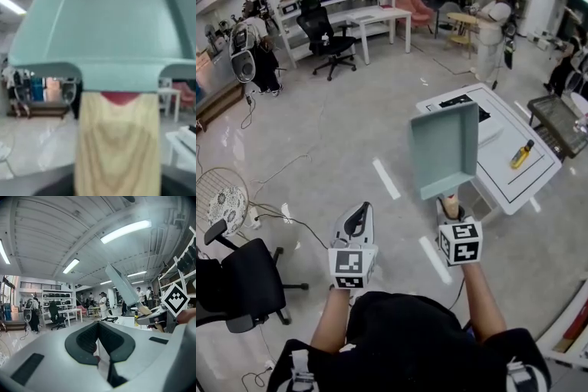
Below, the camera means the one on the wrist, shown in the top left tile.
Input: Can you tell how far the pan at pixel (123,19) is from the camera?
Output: approx. 5.0 in
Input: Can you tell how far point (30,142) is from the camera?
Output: approx. 90.2 in
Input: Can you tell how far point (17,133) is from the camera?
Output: approx. 104.6 in
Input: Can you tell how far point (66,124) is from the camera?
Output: approx. 125.1 in
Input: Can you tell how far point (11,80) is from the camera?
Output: approx. 147.1 in
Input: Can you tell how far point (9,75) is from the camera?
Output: approx. 147.2 in
